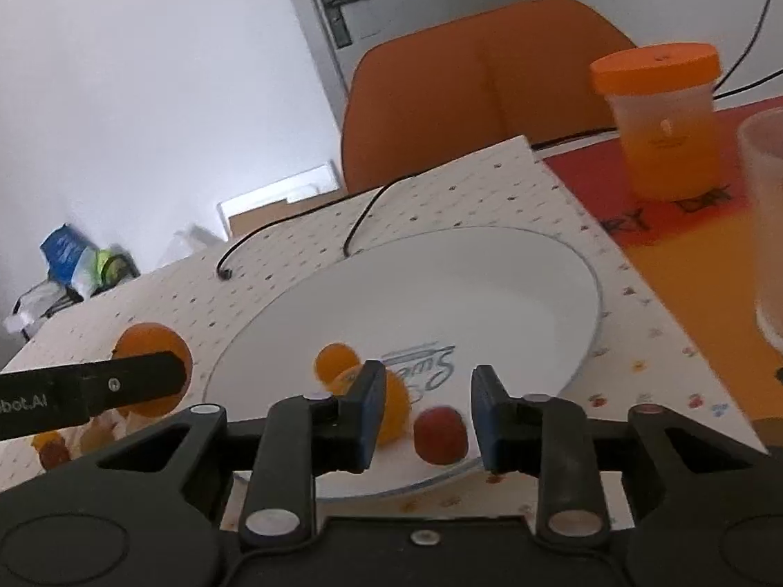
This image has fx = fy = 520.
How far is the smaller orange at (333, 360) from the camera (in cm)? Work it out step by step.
Physical span ≈ 2.5 cm
Edges: (315, 374), (352, 348)
Span in the image = sqrt((352 - 315)^2 + (374 - 348)^2) = 45 px
Depth = focal length * physical span / span in the image = 520 * 2.5 / 45 = 28.9 cm
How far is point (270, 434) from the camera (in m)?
0.079
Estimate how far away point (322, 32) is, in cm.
156.8
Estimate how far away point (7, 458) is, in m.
0.302
